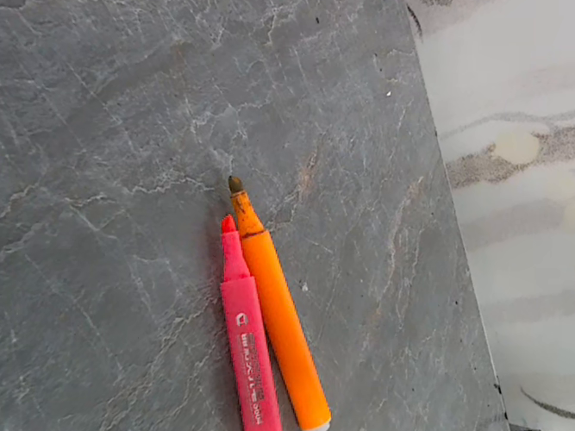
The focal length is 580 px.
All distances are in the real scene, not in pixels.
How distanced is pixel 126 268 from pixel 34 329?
4.0cm

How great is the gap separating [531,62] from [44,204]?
506 mm

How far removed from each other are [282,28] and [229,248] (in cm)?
14.2

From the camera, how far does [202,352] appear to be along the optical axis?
9.49 inches

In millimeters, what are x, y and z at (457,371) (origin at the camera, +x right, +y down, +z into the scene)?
(145, 123, 471)

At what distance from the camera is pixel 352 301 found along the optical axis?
0.349 m

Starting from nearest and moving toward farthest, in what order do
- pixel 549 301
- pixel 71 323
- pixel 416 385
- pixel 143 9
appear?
pixel 71 323 → pixel 143 9 → pixel 416 385 → pixel 549 301

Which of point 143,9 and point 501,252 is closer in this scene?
point 143,9

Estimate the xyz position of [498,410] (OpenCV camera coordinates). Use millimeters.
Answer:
(210, 180, 545)

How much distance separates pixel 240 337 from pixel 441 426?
9.75 inches

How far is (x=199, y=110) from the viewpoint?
0.876 feet

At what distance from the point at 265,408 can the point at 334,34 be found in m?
0.241

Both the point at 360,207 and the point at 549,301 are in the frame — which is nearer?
the point at 360,207

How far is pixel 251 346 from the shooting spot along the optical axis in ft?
0.809

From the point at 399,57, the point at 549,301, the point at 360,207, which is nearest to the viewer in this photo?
the point at 360,207

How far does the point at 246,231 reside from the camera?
26.3 cm

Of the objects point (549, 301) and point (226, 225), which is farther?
point (549, 301)

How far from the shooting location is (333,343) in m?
0.323

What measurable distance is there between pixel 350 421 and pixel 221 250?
0.130 metres

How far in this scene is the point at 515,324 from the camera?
2.068 feet

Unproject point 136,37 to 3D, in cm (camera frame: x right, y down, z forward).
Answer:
(-5.9, -6.7, 24.4)

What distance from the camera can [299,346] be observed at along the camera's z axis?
27.0 centimetres

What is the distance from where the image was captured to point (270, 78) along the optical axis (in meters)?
0.317
